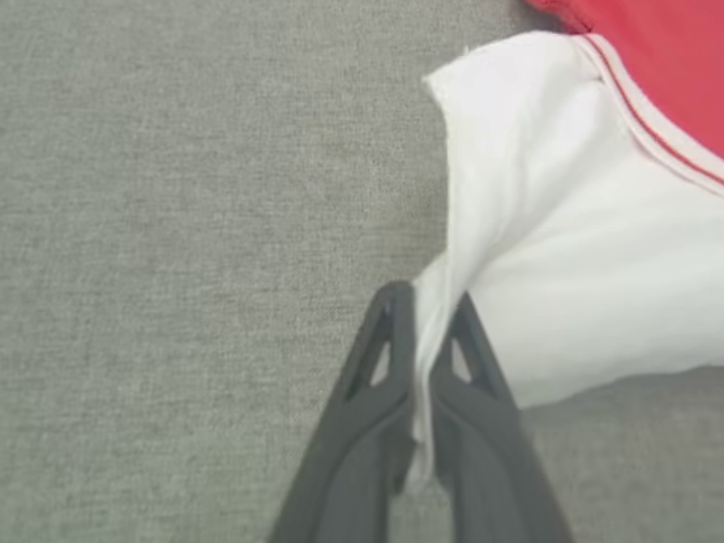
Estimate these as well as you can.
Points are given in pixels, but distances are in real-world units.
Any idea how far the point at (166, 50) is from the point at (15, 375)? ~5.6 inches.
Less than 13 inches from the camera: is that where the point at (664, 189) is? Yes.
How much distance separates the camera from the point at (15, 375)? ~7.3 inches.
Quick one: depth of the point at (166, 50)? ~10.4 inches.
Which sits closer to the camera, the point at (93, 146) or the point at (187, 473), in this frame? The point at (187, 473).
Judge whether the point at (397, 58) lies more than 23 inches away from the camera. No.
